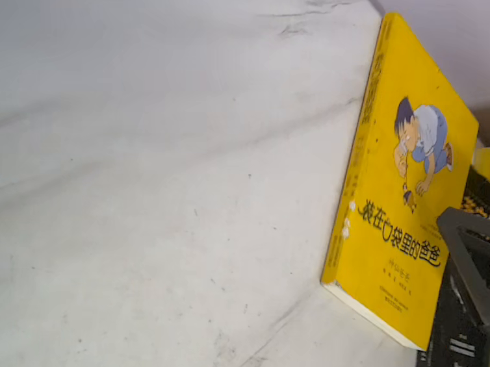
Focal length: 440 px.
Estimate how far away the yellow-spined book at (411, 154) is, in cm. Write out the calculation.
Actual span ~ 21.4 cm
Edges: (372, 321), (433, 62)
Span in the image = sqrt((433 - 372)**2 + (321 - 62)**2) = 266 px
Depth = focal length * actual span / span in the image = 440 * 21.4 / 266 = 35.4 cm
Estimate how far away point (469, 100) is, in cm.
53.7
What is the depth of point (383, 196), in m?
0.315
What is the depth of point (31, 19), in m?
0.146
